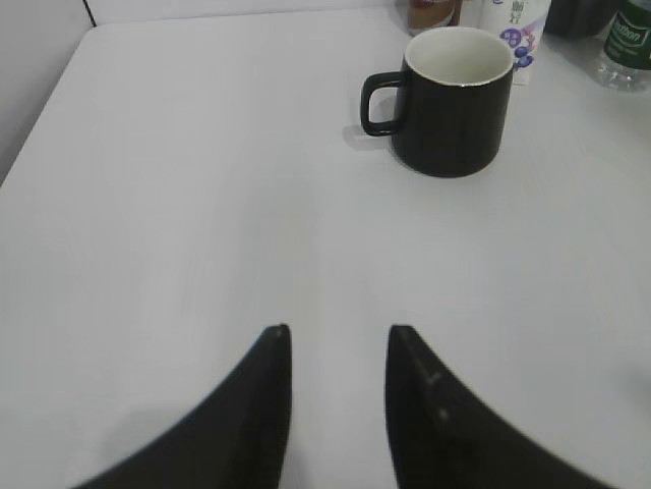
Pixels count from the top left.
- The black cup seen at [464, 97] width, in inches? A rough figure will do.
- I'd put it at 4 in.
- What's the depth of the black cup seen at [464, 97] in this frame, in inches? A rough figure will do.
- About 14 in from the camera.
